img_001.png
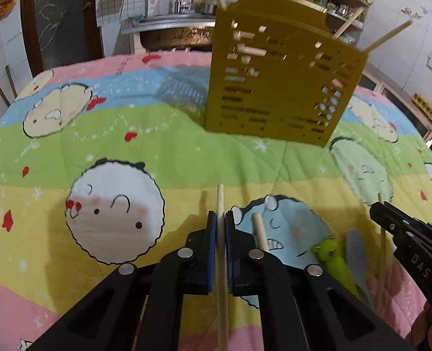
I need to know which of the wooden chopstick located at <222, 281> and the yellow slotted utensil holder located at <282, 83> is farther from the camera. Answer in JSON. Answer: {"estimate": "yellow slotted utensil holder"}
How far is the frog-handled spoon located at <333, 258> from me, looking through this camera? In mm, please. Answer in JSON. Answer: {"estimate_mm": 116}
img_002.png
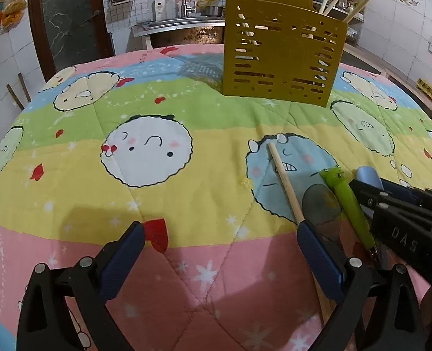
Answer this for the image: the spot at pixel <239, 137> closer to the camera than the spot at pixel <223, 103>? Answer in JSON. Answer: {"estimate": true}
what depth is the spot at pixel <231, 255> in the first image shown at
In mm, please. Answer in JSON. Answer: {"estimate_mm": 79}
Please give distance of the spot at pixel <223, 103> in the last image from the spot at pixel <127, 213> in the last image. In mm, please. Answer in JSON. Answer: {"estimate_mm": 160}
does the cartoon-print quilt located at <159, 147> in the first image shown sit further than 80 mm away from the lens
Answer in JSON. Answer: {"estimate": true}
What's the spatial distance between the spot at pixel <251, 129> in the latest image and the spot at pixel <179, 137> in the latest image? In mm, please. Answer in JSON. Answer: {"estimate_mm": 73}
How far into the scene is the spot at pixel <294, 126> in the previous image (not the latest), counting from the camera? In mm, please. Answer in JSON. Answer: {"estimate_mm": 189}
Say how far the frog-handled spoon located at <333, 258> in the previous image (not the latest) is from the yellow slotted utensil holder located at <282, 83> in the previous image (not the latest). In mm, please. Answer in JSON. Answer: {"estimate_mm": 156}
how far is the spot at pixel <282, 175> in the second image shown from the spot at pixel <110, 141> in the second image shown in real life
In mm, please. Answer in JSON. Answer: {"estimate_mm": 169}
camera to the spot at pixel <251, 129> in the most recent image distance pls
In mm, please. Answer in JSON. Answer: {"estimate_mm": 186}
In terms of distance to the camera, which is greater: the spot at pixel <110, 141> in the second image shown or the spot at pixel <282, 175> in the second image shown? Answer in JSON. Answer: {"estimate": "spot at pixel <110, 141> in the second image shown"}
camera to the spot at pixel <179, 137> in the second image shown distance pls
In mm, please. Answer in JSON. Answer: {"estimate_mm": 177}
